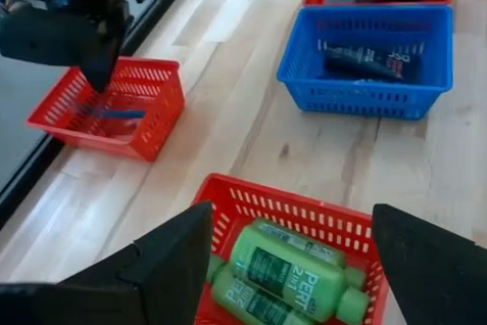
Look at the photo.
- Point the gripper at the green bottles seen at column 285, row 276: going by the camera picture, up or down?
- down
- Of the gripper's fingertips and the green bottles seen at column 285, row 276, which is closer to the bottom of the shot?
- the green bottles seen at column 285, row 276
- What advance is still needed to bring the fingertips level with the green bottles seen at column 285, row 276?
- approximately 0.082m
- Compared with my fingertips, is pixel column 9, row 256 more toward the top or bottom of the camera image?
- bottom
